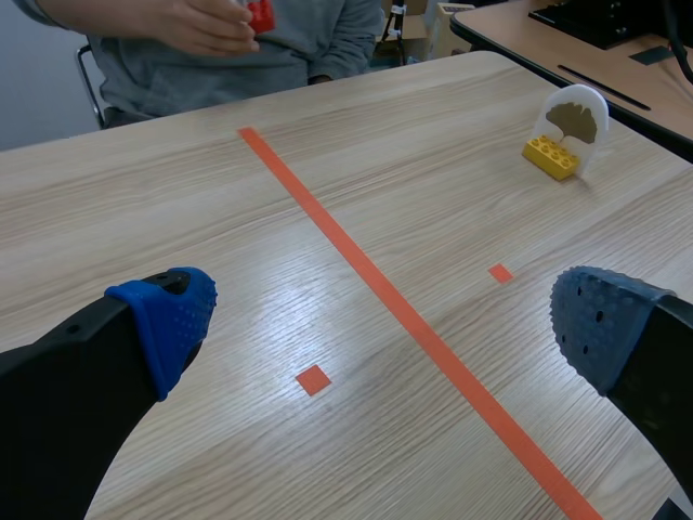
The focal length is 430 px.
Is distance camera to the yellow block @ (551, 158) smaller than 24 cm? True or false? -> False.
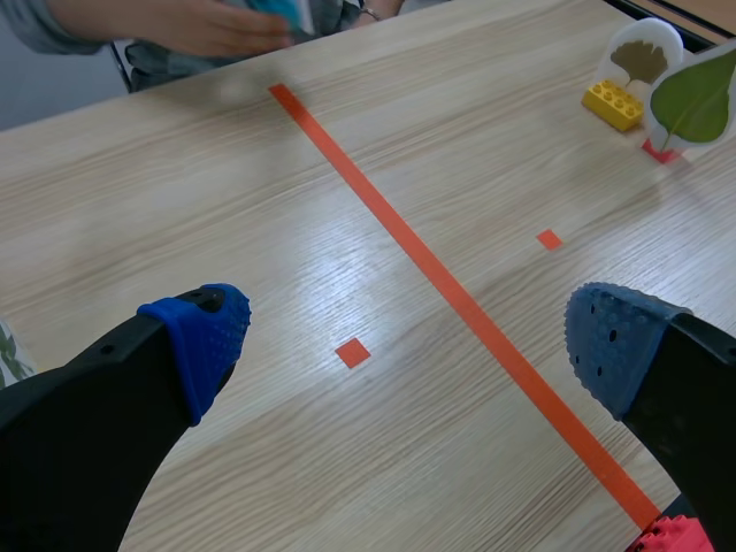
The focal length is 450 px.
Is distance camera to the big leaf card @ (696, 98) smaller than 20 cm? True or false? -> False.
